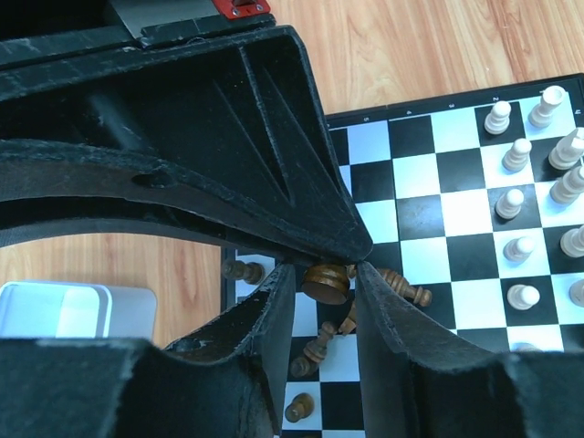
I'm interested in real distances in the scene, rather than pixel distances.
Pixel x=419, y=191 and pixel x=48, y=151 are 24.8 cm apart.
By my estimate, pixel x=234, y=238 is 13.1 cm from the camera.
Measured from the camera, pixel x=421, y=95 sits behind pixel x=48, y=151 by 24.0 cm.
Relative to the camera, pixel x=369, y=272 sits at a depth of 12.6 cm.
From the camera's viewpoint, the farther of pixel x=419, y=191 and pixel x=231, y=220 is pixel x=419, y=191.
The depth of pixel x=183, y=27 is 10.0 cm.
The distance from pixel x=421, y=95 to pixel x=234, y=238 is 24.6 cm.
